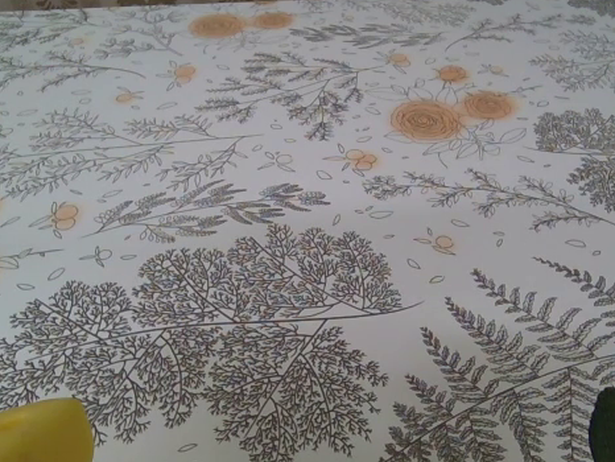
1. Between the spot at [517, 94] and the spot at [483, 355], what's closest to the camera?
spot at [483, 355]
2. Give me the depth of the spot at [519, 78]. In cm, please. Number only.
31.8
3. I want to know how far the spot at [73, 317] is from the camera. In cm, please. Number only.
20.8
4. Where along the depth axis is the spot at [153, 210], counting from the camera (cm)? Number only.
24.7
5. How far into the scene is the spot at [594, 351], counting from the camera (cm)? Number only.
18.6
